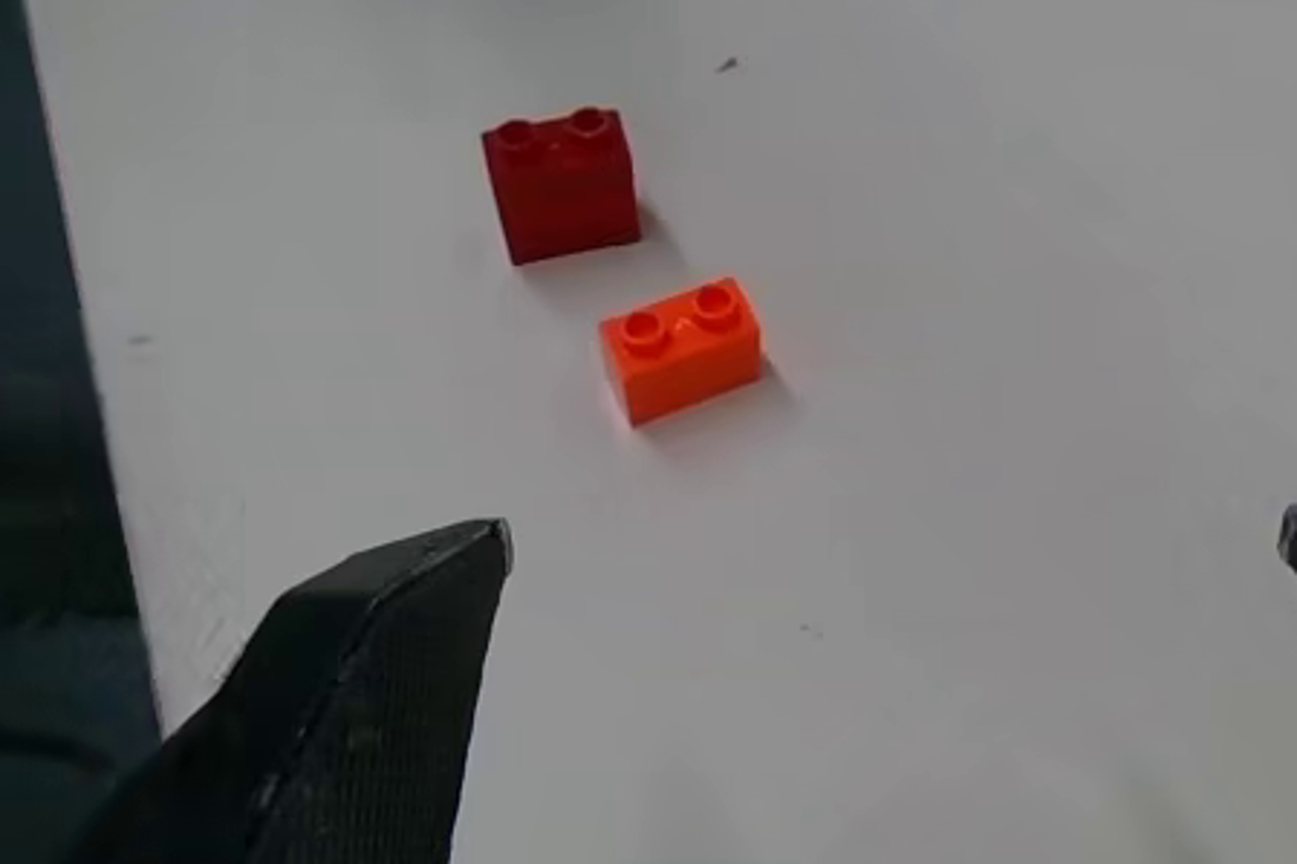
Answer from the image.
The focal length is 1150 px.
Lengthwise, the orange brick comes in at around 3.2 cm.
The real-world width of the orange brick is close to 2.3 cm.
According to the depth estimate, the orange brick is 23.6 cm from the camera.
